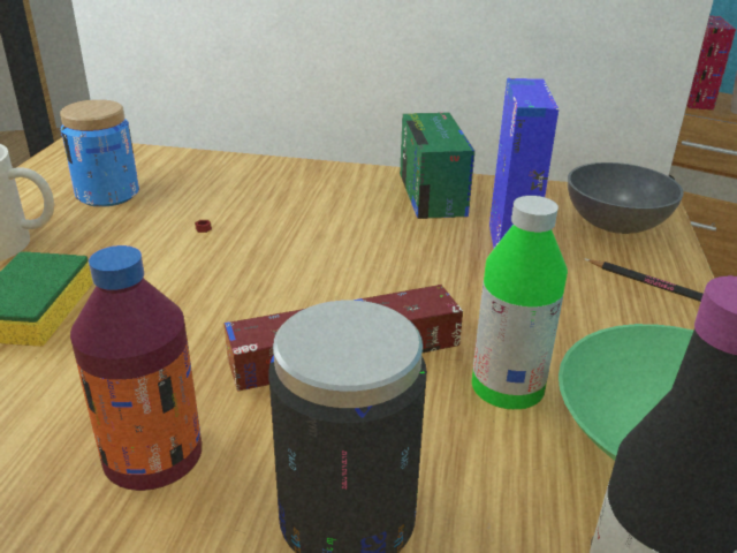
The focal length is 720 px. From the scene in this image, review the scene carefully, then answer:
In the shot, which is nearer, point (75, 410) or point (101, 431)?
point (101, 431)

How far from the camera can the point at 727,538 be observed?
302 mm

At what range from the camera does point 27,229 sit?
0.76 meters

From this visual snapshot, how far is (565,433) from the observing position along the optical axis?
537 millimetres

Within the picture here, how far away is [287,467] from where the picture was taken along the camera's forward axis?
1.319 feet

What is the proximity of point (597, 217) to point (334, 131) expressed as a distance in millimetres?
437

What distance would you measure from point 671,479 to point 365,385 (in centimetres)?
14.4

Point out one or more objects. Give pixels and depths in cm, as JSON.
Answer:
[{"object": "box", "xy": [522, 149], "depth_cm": 67.5}, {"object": "bowl", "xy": [625, 192], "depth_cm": 85.9}, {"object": "jar", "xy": [99, 152], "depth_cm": 80.3}, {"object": "bottle", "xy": [519, 309], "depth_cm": 51.0}]

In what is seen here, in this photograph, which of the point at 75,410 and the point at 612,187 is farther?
the point at 612,187

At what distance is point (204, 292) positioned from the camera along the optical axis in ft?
2.27

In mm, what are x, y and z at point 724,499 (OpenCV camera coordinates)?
(145, 91, 294)

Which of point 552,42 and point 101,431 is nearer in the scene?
point 101,431

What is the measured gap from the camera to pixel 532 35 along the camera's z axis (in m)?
0.94

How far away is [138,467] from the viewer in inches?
18.57

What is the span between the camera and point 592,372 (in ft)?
1.87

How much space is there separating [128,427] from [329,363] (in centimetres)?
16.2

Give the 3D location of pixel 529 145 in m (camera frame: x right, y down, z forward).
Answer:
(0.150, -0.122, 0.673)

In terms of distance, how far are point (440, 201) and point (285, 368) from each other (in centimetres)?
48.5
